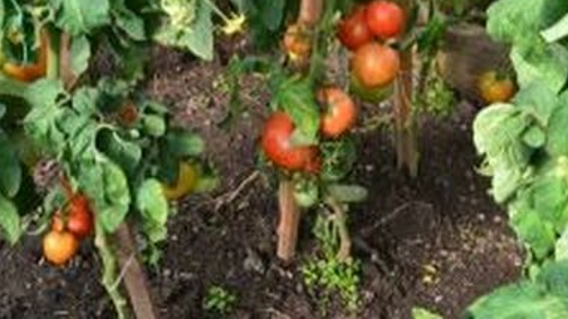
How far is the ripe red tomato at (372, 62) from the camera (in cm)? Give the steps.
Endpoints: (351, 65), (400, 65)
Physical size: about 7.6 cm
Apparent size = 400 - 351 = 49 px
Focal length: about 1140 px
Distance from the camera = focal length * physical size / apparent size = 1140 * 7.6 / 49 = 176.8 cm
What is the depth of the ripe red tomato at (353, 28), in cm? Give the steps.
Endpoints: (351, 10), (360, 47)
Physical size: about 6.1 cm
Apparent size = sqrt((360 - 351)^2 + (47 - 10)^2) = 38 px
Distance from the camera = focal length * physical size / apparent size = 1140 * 6.1 / 38 = 183.0 cm
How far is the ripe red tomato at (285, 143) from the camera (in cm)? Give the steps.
Endpoints: (269, 116), (316, 169)
Physical size: about 11.4 cm
Apparent size = sqrt((316 - 269)^2 + (169 - 116)^2) = 71 px
Distance from the camera = focal length * physical size / apparent size = 1140 * 11.4 / 71 = 183.0 cm
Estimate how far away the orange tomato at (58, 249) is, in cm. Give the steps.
Endpoints: (41, 246), (79, 246)
Physical size: about 5.7 cm
Apparent size = 79 - 41 = 38 px
Distance from the camera = focal length * physical size / apparent size = 1140 * 5.7 / 38 = 171.0 cm
